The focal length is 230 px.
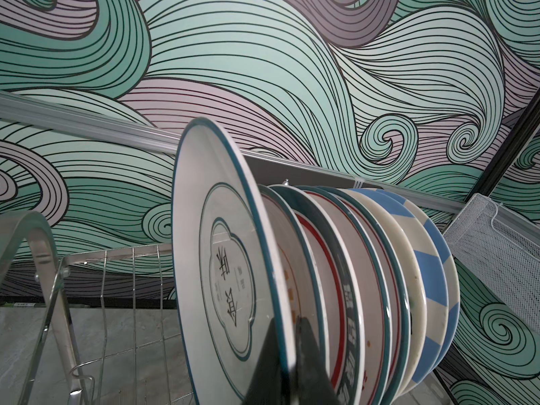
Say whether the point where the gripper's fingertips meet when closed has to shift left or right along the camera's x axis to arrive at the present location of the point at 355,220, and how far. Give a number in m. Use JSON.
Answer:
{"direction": "right", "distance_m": 0.057}

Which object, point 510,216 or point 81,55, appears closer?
point 81,55

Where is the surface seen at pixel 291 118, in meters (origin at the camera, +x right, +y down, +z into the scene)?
(0.046, -0.157, 0.448)

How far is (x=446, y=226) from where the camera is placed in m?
0.630

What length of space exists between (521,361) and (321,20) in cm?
79.7

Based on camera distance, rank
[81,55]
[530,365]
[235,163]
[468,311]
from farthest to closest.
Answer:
[468,311], [530,365], [81,55], [235,163]

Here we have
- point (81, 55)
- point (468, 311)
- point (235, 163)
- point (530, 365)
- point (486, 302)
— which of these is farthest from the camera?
point (468, 311)

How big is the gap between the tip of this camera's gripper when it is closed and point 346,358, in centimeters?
6.0

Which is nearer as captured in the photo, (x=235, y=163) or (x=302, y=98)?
(x=235, y=163)

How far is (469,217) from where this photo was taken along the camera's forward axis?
53.2 cm

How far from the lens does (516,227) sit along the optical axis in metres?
0.454

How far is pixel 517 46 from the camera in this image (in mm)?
429

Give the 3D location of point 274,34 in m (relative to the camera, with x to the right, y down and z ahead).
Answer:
(0.010, -0.266, 0.382)

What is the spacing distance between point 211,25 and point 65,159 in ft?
1.104

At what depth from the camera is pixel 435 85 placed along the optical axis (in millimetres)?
449

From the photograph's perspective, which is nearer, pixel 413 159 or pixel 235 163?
pixel 235 163

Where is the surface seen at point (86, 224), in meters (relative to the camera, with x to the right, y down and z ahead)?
(-0.371, 0.041, 0.500)

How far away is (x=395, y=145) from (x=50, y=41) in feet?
2.069

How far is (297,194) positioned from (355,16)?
38.0 cm

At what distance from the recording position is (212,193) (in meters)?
0.167

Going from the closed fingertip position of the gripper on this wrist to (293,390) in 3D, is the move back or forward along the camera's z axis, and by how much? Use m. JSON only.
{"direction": "back", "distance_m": 0.028}

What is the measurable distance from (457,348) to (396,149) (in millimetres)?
559

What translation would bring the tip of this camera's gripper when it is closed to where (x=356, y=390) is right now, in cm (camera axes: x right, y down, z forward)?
(3.9, 4.5, 2.5)

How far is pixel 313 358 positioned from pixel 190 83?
433mm

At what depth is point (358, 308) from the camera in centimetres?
12.5

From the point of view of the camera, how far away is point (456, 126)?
497mm

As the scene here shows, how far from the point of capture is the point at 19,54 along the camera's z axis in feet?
1.174
